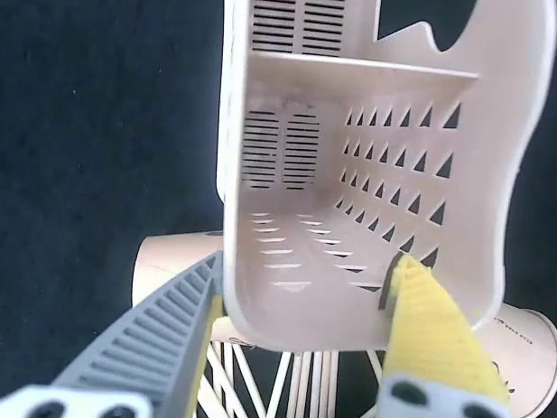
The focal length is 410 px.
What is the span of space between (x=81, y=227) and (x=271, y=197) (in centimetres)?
11.7

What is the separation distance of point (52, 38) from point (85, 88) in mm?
32

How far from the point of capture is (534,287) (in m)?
0.30

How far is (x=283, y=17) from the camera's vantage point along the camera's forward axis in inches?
9.06

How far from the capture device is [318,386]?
0.28 metres

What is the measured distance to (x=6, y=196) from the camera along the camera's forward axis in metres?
0.24

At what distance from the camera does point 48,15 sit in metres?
0.23

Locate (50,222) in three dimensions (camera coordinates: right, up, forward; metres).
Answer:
(-0.137, -0.008, 0.246)

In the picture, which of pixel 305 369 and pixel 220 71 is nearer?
pixel 220 71

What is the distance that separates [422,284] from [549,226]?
0.23m

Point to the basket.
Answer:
(371, 171)

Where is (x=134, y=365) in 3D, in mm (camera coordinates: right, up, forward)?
(-30, -32, 85)

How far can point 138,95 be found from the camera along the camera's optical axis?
0.24m

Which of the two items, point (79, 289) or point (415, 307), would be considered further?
point (79, 289)

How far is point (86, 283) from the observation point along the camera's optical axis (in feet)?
0.83

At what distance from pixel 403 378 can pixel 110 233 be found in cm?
21.3

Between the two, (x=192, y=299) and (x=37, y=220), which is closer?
(x=192, y=299)

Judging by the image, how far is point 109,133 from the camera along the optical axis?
0.24 meters
